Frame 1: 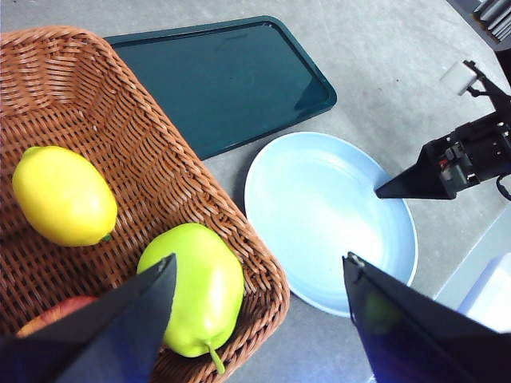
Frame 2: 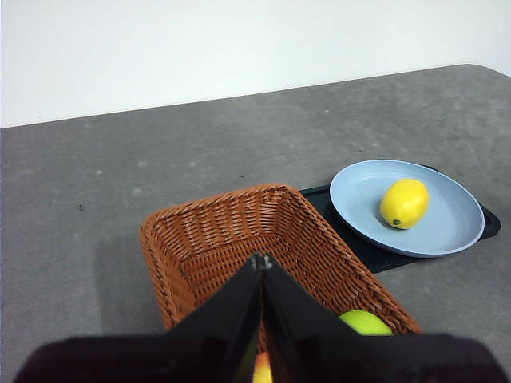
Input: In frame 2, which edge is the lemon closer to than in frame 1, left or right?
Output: right
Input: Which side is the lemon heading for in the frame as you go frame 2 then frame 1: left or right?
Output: left
